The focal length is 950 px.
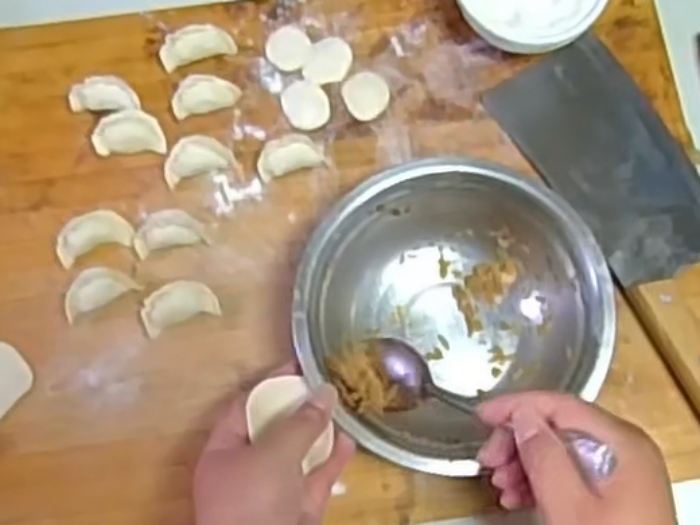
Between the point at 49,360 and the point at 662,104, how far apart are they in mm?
424

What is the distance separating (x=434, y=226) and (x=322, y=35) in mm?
156

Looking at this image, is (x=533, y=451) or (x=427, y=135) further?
(x=427, y=135)

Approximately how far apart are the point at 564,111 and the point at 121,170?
289 millimetres

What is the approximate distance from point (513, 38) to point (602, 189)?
0.361 ft

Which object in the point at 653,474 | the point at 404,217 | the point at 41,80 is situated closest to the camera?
the point at 653,474

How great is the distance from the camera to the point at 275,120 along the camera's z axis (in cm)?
62.0

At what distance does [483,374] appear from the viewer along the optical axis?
22.74 inches

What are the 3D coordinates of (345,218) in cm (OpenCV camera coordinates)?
(-0.3, -2.5, 53.8)

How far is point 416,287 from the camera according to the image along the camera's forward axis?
0.587 meters

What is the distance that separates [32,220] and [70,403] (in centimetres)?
11.8

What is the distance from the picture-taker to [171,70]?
0.619 m

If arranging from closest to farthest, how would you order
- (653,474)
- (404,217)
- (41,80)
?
(653,474) → (404,217) → (41,80)

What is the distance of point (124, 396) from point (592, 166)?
0.325 metres

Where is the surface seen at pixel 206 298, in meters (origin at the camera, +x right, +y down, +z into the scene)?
(-0.086, 0.022, 0.573)

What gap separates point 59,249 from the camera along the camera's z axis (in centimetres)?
57.9

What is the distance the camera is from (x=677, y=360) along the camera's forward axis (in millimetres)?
558

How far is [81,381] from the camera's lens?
0.575m

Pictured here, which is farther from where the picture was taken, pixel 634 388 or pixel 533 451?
pixel 634 388

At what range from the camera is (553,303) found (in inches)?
22.17

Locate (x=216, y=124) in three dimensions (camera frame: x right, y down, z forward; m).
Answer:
(-0.086, -0.089, 0.612)

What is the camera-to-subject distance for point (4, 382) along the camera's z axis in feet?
1.886

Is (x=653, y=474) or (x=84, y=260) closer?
(x=653, y=474)
